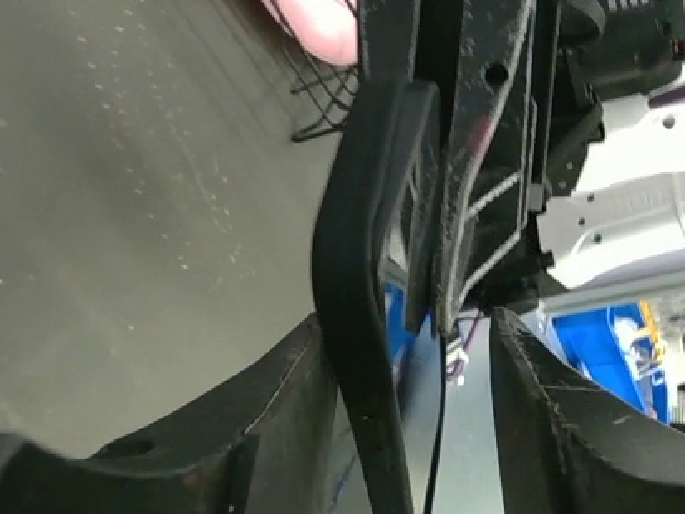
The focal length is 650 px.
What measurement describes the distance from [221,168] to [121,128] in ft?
0.26

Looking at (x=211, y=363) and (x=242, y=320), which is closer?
(x=211, y=363)

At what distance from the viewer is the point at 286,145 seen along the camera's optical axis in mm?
519

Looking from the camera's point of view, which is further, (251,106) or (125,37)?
(251,106)

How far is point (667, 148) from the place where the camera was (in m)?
0.35

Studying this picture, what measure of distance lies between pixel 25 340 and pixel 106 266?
6.0 cm

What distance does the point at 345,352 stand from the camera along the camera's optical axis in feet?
0.40

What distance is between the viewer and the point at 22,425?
306 millimetres

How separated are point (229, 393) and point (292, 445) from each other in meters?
0.01

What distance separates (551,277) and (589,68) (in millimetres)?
260

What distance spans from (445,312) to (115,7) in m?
0.33

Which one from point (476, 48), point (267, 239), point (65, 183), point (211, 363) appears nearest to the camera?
point (476, 48)

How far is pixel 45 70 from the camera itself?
0.35 meters

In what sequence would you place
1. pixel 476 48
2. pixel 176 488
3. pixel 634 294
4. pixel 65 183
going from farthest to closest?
pixel 634 294, pixel 65 183, pixel 476 48, pixel 176 488

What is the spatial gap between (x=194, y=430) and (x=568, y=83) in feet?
0.93

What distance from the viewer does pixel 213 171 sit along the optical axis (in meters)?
0.44

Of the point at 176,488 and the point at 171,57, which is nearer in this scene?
the point at 176,488

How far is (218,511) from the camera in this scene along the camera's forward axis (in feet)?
0.20

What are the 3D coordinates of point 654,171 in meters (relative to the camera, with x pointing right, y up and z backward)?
(0.187, 0.051, -0.371)

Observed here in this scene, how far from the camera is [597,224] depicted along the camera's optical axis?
1.603ft

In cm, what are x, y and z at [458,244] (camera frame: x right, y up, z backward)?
(3.3, 0.4, -18.3)

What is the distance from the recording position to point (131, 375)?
358 millimetres

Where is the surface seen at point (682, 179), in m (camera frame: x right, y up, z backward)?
(0.249, 0.056, -0.450)
